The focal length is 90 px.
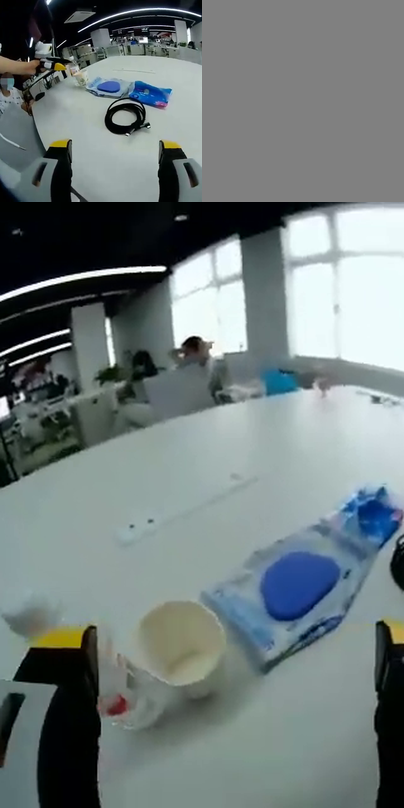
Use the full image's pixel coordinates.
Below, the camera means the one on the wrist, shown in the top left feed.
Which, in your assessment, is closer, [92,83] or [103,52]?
[92,83]

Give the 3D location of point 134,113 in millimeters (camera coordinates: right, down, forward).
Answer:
(91, 34, 227)

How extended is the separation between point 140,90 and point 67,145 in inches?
10.68

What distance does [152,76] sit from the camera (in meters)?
0.384

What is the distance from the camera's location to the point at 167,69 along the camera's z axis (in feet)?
1.366

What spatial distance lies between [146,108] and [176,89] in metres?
0.175

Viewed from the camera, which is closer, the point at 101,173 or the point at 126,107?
the point at 101,173

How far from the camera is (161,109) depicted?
206mm

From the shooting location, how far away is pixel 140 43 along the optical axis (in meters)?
2.576

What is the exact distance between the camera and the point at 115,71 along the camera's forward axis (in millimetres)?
550

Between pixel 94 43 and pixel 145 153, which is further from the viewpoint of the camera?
pixel 94 43

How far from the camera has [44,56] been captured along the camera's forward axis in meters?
0.292

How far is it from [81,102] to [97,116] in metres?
0.115

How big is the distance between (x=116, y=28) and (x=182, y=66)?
210.24 inches

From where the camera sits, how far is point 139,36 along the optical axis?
2.422 m

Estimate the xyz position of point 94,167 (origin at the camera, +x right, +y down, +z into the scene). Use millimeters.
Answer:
(-17, 131, 140)

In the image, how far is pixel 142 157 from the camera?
13.0 centimetres
